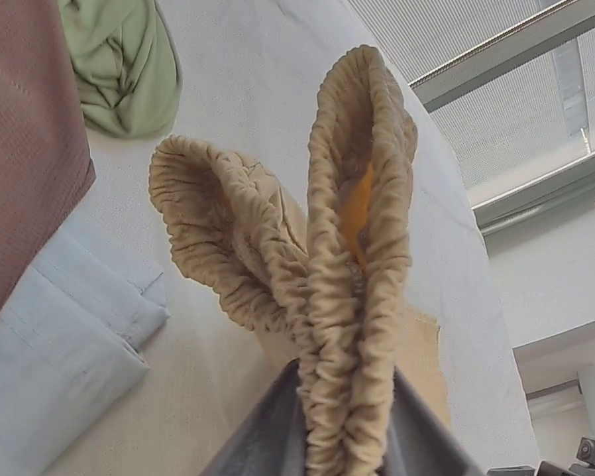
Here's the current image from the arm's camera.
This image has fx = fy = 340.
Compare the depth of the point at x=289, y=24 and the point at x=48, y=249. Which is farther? point at x=289, y=24
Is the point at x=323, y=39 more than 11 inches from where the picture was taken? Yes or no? yes
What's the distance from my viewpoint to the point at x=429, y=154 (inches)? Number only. 38.2
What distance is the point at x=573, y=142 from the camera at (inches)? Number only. 62.1
